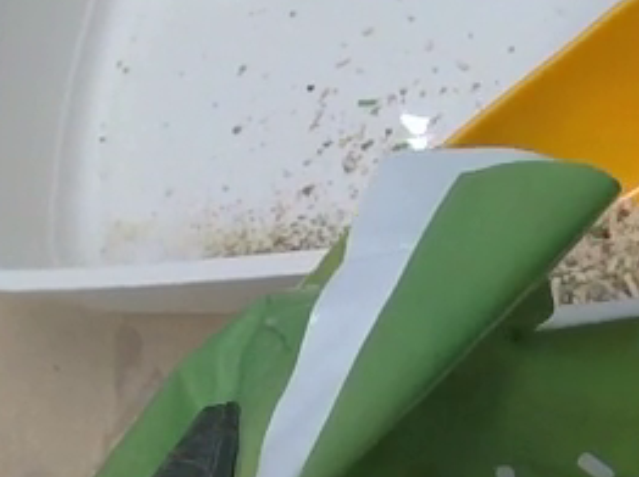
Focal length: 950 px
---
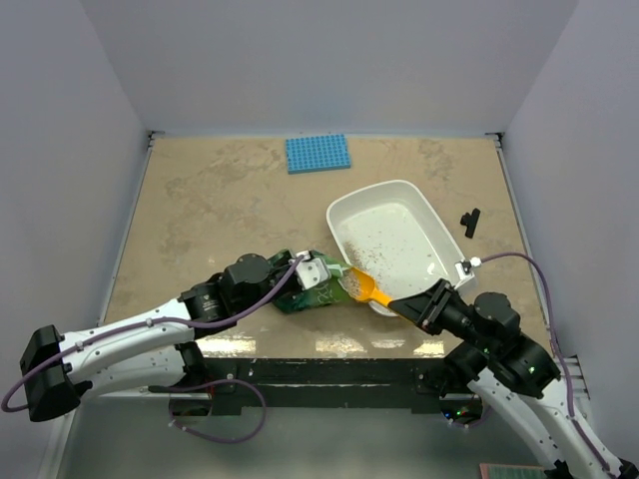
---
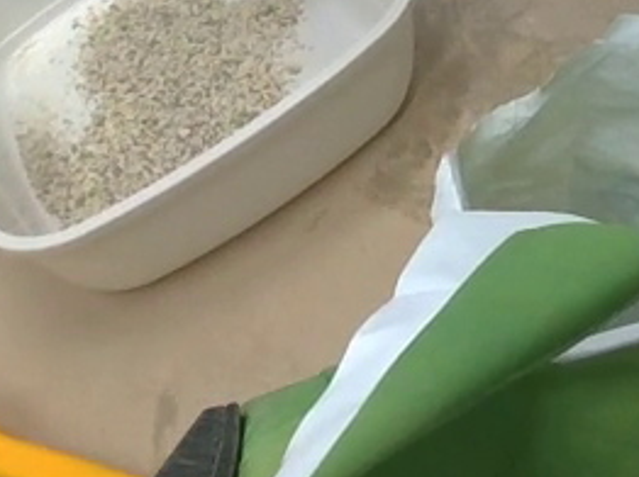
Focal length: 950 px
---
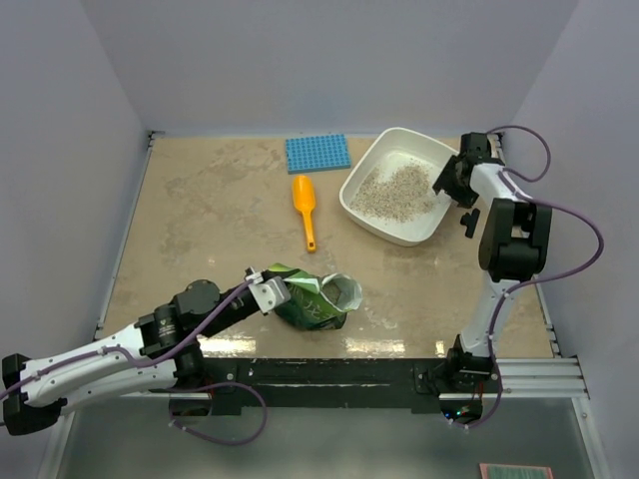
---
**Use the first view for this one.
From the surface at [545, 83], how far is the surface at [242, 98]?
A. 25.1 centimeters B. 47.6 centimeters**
A

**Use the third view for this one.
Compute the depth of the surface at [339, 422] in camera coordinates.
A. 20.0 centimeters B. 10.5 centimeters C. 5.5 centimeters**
B

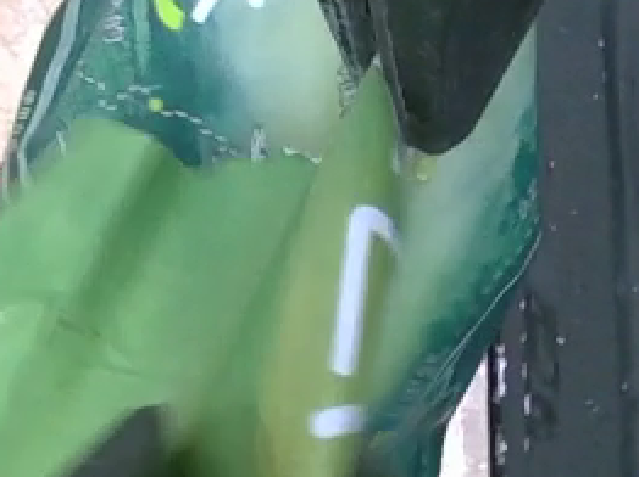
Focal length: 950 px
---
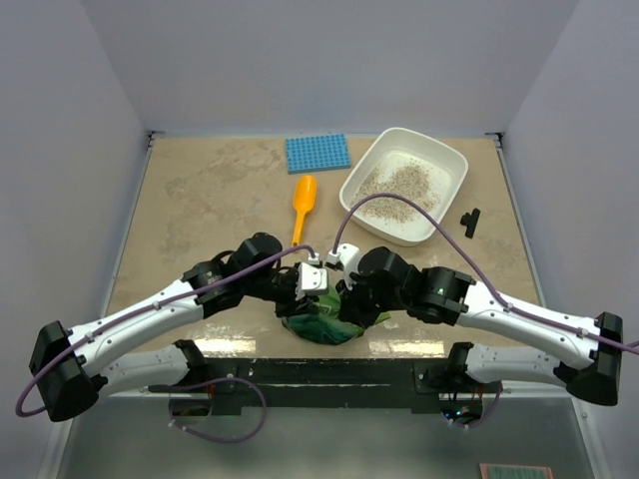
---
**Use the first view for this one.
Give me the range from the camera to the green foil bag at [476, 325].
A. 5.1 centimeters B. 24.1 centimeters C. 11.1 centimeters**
C

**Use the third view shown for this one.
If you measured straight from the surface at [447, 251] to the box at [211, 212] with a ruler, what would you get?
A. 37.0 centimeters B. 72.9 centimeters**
A

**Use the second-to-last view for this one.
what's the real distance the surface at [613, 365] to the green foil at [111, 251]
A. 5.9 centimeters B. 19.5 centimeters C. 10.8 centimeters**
B

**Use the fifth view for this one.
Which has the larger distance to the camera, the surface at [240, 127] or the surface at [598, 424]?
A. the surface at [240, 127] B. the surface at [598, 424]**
B

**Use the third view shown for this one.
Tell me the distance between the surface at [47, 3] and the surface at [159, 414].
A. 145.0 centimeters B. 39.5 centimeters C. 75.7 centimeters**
B

